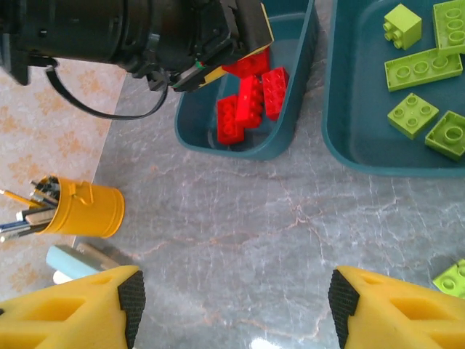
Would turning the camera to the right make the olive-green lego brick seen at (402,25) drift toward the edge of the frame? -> no
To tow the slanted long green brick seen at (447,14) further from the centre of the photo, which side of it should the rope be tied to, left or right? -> right
